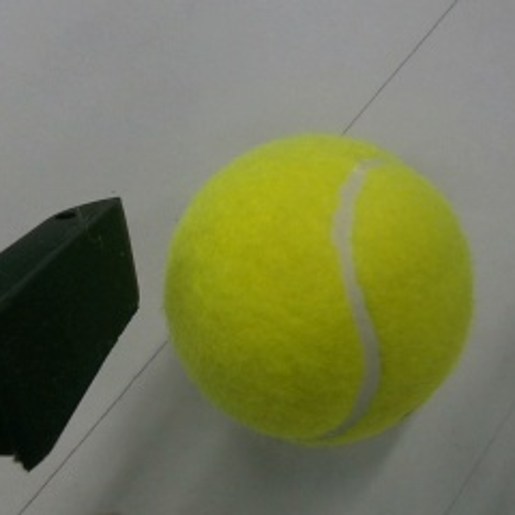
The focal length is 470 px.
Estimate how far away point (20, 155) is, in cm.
13.5
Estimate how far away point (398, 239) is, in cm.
7.8
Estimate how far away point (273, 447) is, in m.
0.127
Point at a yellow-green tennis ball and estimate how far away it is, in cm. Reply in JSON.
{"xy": [318, 282], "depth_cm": 7.3}
